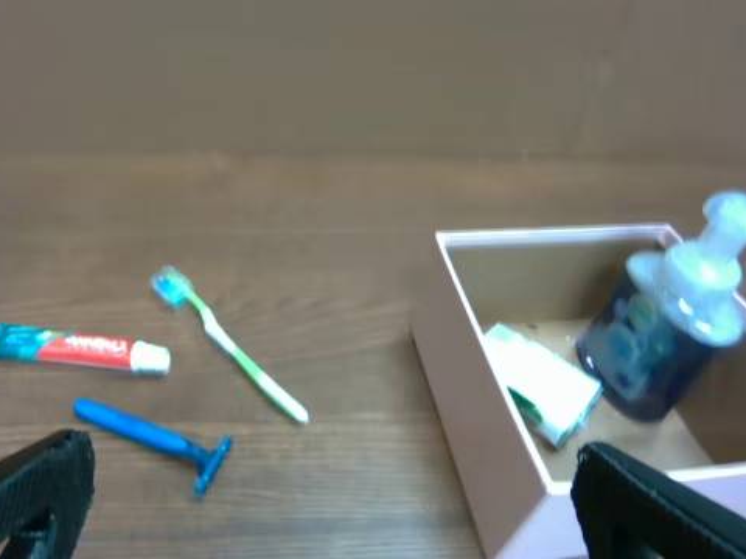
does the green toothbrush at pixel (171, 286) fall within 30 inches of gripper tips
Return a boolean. True
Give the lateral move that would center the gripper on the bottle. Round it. 9 inches right.
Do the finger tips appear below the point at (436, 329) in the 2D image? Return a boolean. True.
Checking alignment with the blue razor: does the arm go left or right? Left.
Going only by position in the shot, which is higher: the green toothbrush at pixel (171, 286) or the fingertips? The green toothbrush at pixel (171, 286).
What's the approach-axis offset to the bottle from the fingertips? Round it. 8 inches.
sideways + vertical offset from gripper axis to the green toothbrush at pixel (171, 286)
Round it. 5 inches left and 5 inches down.
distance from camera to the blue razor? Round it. 13 inches.
